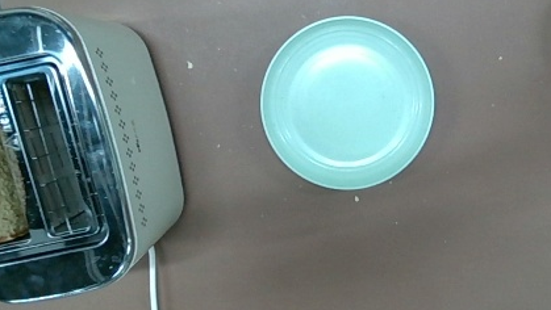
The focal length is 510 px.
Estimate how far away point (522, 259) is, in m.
0.641
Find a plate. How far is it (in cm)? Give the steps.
Pixel: (347, 91)
Edges: (261, 102), (433, 102)
Size in pixels = 433 - 261 = 172 px
Physical size ~ 19.8 cm
Distance = focal length * physical size / size in pixels = 510 * 19.8 / 172 = 58.7 cm
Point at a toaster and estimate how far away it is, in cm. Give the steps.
Pixel: (66, 84)
Edges: (10, 10), (87, 289)
Size in pixels = sqrt((87 - 10)**2 + (289 - 10)**2) = 289 px
Physical size ~ 24.3 cm
Distance = focal length * physical size / size in pixels = 510 * 24.3 / 289 = 42.9 cm
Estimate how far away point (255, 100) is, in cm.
60.4
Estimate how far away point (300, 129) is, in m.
0.602
